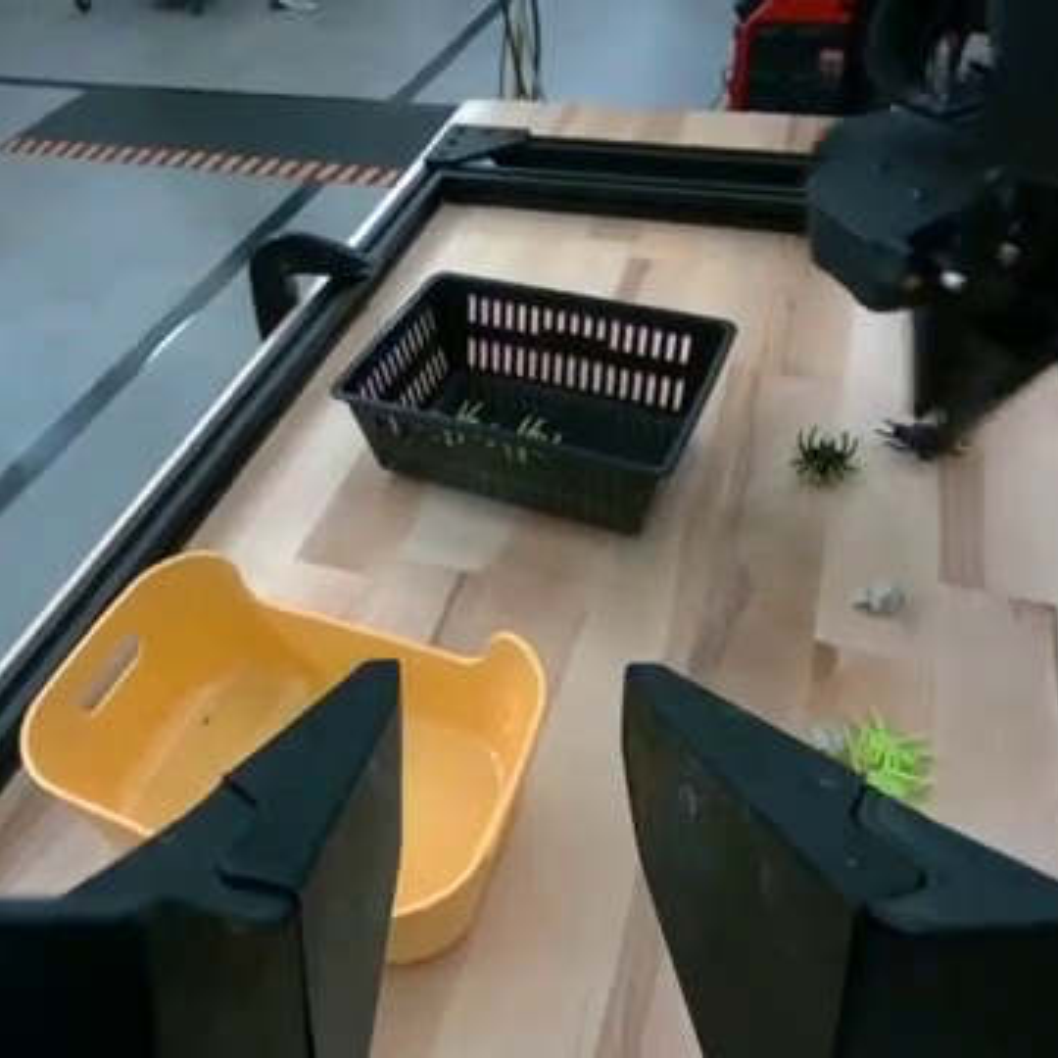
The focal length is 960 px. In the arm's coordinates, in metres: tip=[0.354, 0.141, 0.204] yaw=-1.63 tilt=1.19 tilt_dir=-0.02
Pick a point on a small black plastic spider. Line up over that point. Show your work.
Small black plastic spider: at (821, 465)
Spot straight below the gripper: below the image
Offset right in the image: about 0.150 m
Offset up in the image: about 0.278 m
Image right, in the arm's axes = (cos(yaw), sin(yaw)) = (cos(-1.63), sin(-1.63)) = (-0.059, -0.998)
Image up, in the arm's axes = (-sin(yaw), cos(yaw)) = (0.998, -0.059)
Move = offset right * image right + offset up * image up = 0.150 * (-0.059, -0.998) + 0.278 * (0.998, -0.059) = (0.269, -0.166) m
Goal = tip + move = (0.354, 0.141) + (0.269, -0.166) = (0.623, -0.025) m
Length of the move = sqrt(0.269^2 + (-0.166)^2) = 0.316 m
Already lined up (within 0.02 m)? 0.316 >= 0.02, so no
